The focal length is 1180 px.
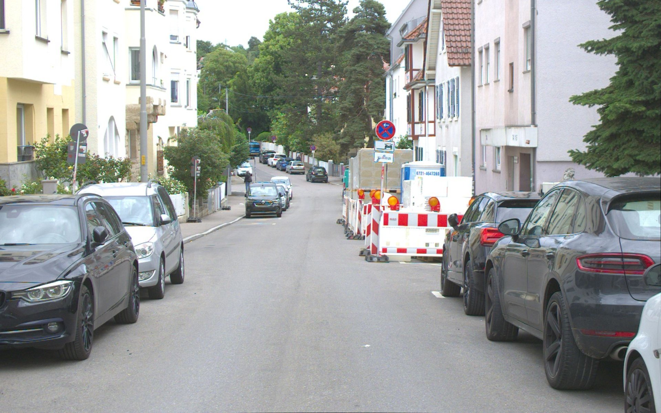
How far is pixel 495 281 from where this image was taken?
11961 millimetres

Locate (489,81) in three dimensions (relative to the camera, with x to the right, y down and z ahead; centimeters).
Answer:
(566, -422, 4146)

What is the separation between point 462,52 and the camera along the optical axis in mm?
46273

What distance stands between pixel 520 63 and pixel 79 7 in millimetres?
13827

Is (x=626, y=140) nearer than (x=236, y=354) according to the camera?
No

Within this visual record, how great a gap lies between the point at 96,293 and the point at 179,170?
1966 inches

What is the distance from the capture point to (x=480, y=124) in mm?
46471

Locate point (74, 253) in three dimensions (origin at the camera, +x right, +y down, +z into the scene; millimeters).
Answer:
(-2306, 465, 10728)

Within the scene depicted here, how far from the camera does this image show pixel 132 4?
46.6 m

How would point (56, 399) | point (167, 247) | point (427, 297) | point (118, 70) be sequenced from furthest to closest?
point (118, 70), point (427, 297), point (167, 247), point (56, 399)

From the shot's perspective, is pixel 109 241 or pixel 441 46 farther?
pixel 441 46

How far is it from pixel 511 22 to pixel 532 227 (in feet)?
85.5

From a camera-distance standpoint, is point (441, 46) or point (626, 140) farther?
point (441, 46)

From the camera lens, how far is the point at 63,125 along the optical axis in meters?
35.1

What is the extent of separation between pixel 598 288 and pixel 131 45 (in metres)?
39.9

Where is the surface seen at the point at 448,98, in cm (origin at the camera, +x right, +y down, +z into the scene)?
(564, -482, 5524)

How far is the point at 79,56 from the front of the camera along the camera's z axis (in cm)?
3699

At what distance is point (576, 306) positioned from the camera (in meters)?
8.61

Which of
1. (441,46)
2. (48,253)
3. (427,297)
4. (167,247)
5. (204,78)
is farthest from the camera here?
(204,78)

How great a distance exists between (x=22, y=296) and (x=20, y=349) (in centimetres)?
43

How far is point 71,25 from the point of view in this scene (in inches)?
1413

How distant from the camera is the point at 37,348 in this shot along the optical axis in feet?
31.6

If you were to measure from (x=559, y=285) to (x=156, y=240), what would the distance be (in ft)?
25.2
